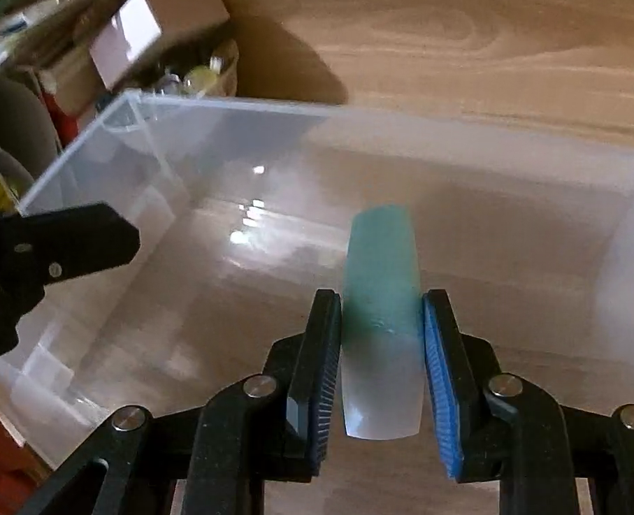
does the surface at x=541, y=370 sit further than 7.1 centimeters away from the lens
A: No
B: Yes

B

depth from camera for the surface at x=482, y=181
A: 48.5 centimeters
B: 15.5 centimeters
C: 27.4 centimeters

B

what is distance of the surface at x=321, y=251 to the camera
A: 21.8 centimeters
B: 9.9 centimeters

A

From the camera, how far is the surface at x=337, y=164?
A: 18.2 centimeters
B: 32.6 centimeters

A

